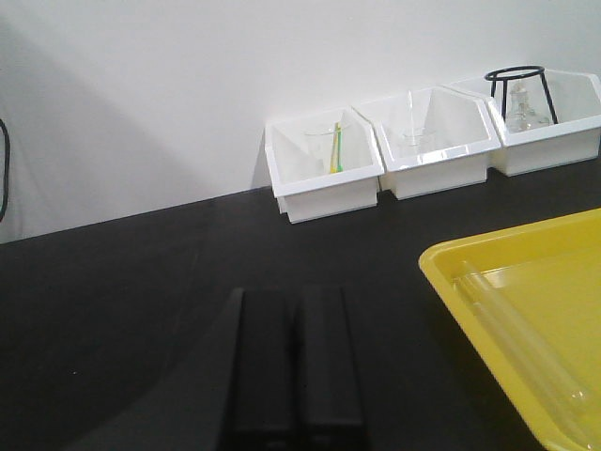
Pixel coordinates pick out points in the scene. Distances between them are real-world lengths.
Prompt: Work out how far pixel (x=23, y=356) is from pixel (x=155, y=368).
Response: roughly 0.171 m

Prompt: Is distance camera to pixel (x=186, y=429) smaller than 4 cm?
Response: no

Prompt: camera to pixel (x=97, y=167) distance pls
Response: roughly 0.835 m

